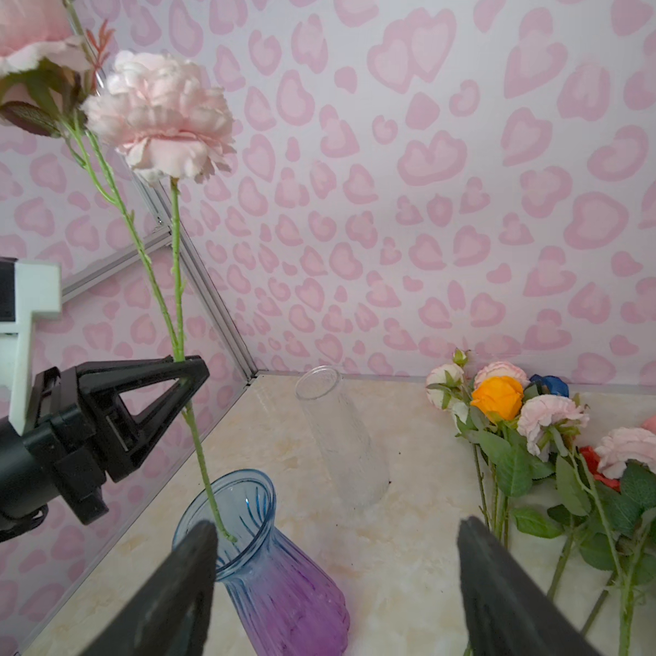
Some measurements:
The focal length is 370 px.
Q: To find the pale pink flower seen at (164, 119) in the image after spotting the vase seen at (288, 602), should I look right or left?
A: left
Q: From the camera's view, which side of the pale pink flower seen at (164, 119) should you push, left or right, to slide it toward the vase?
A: left
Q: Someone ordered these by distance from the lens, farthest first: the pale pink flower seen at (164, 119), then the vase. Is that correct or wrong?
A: wrong
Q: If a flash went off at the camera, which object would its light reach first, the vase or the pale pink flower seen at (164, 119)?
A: the pale pink flower
